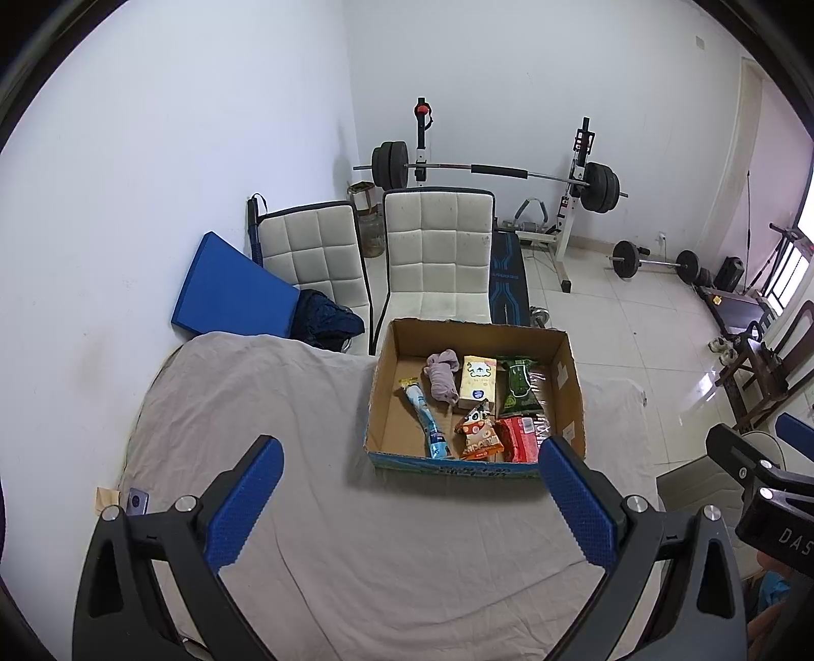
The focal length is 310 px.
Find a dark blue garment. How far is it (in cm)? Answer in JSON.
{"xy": [323, 324], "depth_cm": 103.8}
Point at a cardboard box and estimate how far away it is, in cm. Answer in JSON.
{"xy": [394, 437], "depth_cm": 52.9}
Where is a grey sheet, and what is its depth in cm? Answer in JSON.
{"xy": [357, 561], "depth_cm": 38.7}
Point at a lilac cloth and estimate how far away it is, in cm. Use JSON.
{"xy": [442, 363], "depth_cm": 57.5}
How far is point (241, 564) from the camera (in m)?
0.36
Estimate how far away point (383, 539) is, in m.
0.41
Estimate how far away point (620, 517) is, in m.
0.06
